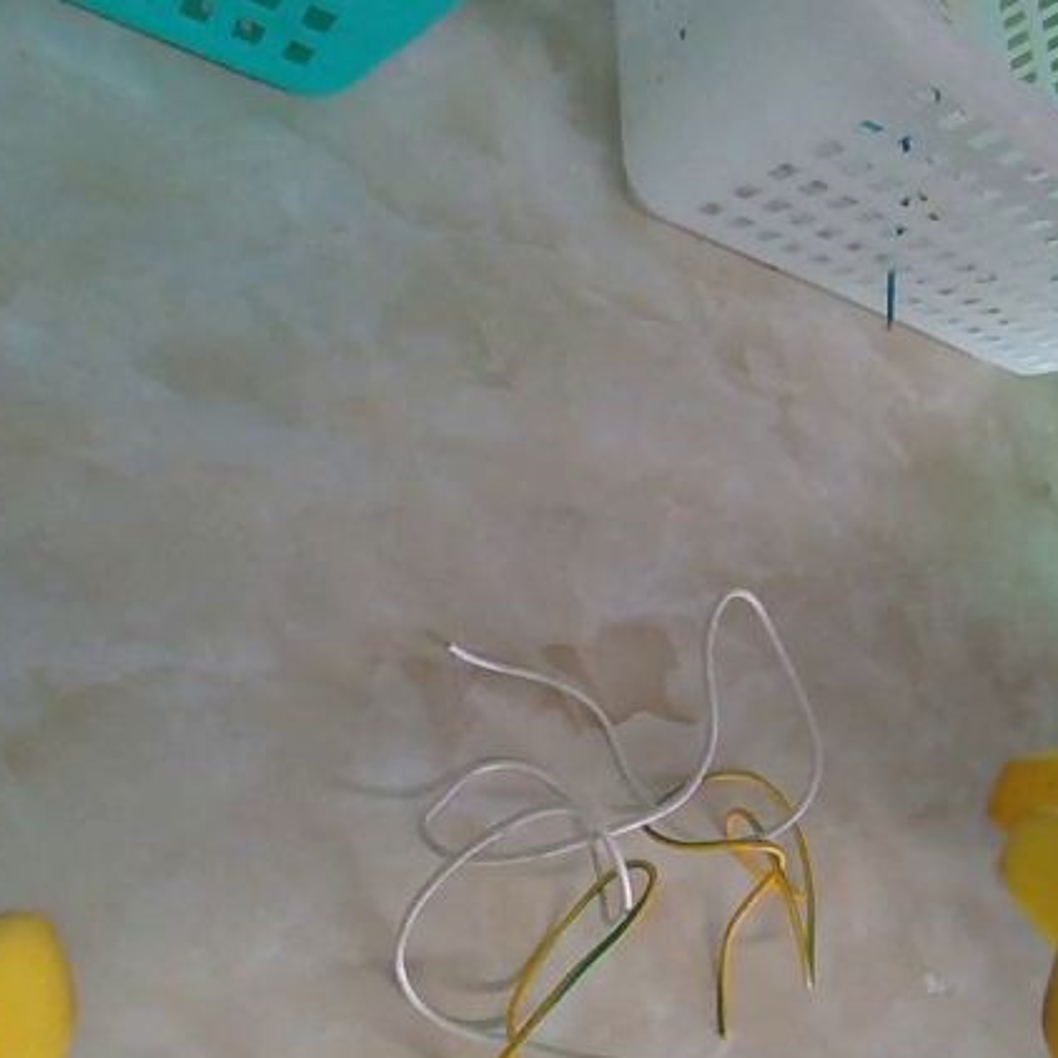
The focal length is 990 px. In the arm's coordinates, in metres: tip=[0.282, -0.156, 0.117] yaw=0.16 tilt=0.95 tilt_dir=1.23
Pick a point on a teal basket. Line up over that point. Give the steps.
Teal basket: pixel (312, 48)
Where the gripper would land: (229, 962)
Offset right in the image ≈ -0.012 m (measured parallel to the ground, though from here the point appears right of the landing spot)
Offset up in the image ≈ 0.181 m
Image right, in the arm's axes = (cos(yaw), sin(yaw)) = (cos(0.16), sin(0.16)) = (0.987, 0.159)
Image up, in the arm's axes = (-sin(yaw), cos(yaw)) = (-0.159, 0.987)
Move = offset right × image right + offset up × image up = -0.012 × (0.987, 0.159) + 0.181 × (-0.159, 0.987) = (-0.041, 0.177) m
Target = tip + move = (0.282, -0.156) + (-0.041, 0.177) = (0.241, 0.021) m
Distance to move = √((-0.041)² + 0.177²) = 0.182 m
Lined up before moving (within 0.02 m)? 0.182 ≥ 0.02, so no
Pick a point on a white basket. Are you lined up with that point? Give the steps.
White basket: pixel (913, 156)
Where the gripper would land: (229, 962)
Offset right in the image ≈ 0.113 m
Offset up in the image ≈ 0.176 m
Image right, in the arm's axes = (cos(yaw), sin(yaw)) = (cos(0.16), sin(0.16)) = (0.987, 0.159)
Image up, in the arm's axes = (-sin(yaw), cos(yaw)) = (-0.159, 0.987)
Move = offset right × image right + offset up × image up = 0.113 × (0.987, 0.159) + 0.176 × (-0.159, 0.987) = (0.084, 0.192) m
Target = tip + move = (0.282, -0.156) + (0.084, 0.192) = (0.366, 0.036) m
Distance to move = √(0.084² + 0.192²) = 0.210 m
Lined up (within 0.02 m)? 0.210 ≥ 0.02, so no
